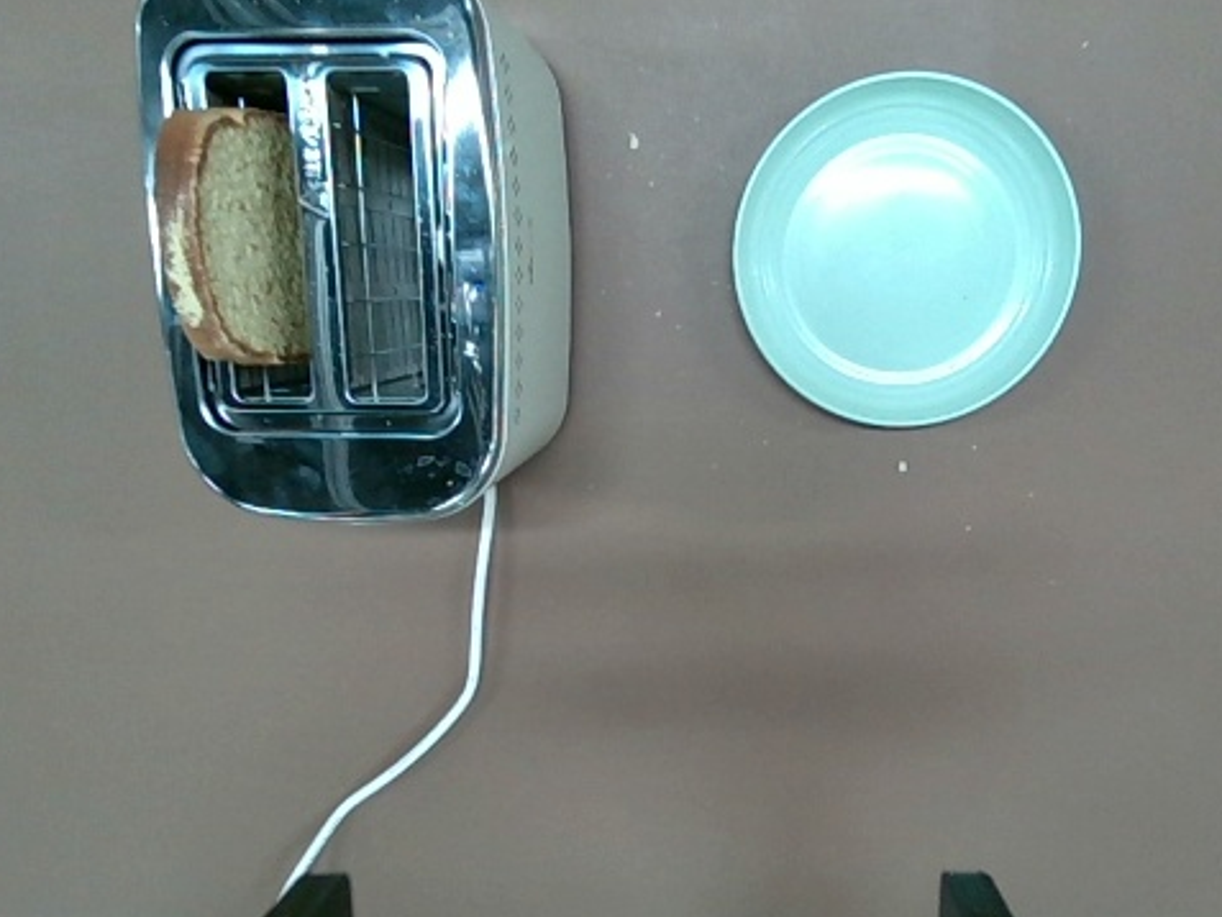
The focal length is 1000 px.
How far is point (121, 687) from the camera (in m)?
0.676
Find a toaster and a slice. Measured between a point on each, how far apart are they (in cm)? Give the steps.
Toaster: at (423, 108), depth ≈ 41.0 cm
Slice: at (229, 201), depth ≈ 40.0 cm
Offset in the image plane ≈ 8.7 cm
Depth offset = 41.0 - 40.0 = 1.0 cm
Distance = √(offset in the image plane² + depth offset²) = √(8.7² + 1.0²) = 8.8 cm
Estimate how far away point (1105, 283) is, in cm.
59.2
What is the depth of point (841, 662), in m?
0.652
